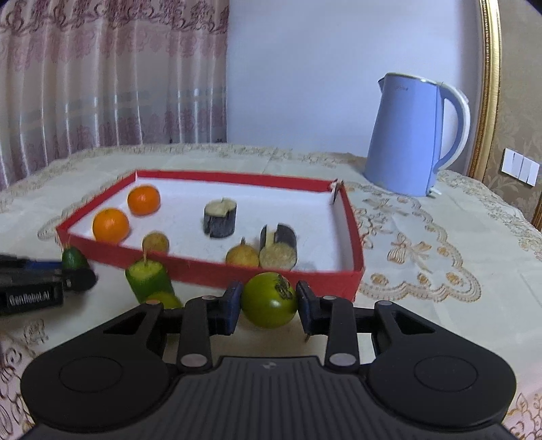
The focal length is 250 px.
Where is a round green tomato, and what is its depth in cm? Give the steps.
Pixel: (268, 298)
Endpoints: (252, 277), (284, 324)
Span in pixels = √((284 - 252)² + (324 - 277)²) = 57 px
Physical span ≈ 3.0 cm
Distance from the camera = focal length × physical span / span in pixels = 250 × 3.0 / 57 = 13.2 cm
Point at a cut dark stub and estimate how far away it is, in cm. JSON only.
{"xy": [219, 214], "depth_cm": 25.7}
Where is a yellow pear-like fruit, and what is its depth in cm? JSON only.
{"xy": [241, 254], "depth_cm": 21.3}
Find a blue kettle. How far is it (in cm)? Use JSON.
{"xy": [403, 162], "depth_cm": 41.4}
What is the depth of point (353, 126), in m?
1.021
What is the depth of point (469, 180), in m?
0.594
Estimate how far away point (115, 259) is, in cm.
20.7
